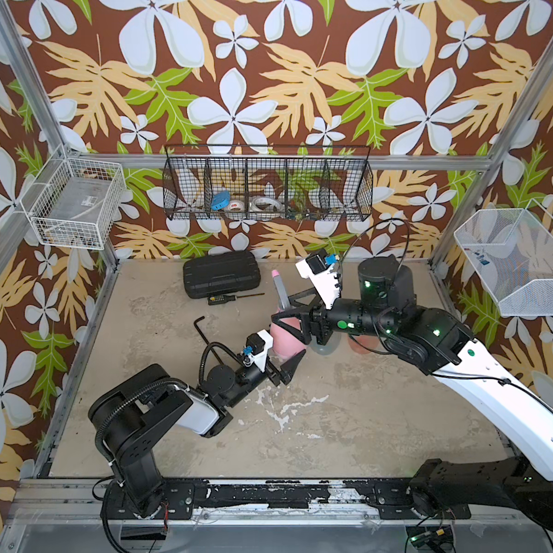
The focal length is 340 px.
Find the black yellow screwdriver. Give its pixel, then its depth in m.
(214, 299), 1.095 m
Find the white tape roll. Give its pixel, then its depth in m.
(264, 205), 1.005 m
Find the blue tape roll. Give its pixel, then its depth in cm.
(220, 201), 96.6 cm
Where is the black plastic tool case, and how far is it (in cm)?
(230, 271), 112.9 cm
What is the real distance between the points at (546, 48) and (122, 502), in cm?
139.3
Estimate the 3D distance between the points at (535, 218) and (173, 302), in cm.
101.5
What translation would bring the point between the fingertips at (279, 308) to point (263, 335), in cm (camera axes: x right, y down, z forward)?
-2.9, 5.6, 6.7
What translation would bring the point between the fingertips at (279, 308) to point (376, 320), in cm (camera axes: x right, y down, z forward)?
13.8, 1.3, -11.3
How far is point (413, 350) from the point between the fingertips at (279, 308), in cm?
24.4
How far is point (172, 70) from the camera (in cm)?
79.1
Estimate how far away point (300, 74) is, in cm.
79.4
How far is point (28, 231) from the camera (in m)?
0.773
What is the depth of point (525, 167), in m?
0.861
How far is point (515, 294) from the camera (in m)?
0.698
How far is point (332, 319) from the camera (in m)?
0.545
